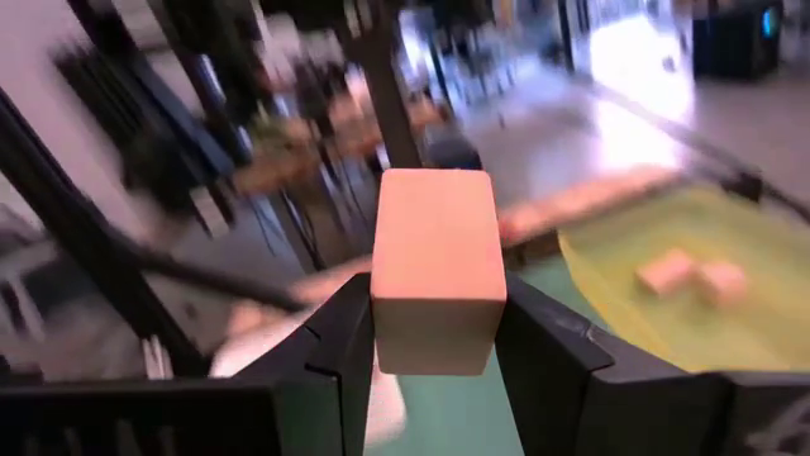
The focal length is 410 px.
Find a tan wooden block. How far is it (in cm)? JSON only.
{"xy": [437, 261], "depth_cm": 9.8}
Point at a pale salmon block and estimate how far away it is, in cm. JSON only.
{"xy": [665, 274], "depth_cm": 44.9}
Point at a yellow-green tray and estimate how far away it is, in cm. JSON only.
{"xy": [749, 336], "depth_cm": 37.5}
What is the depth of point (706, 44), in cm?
288.5
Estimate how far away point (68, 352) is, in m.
1.99
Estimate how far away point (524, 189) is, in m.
2.56
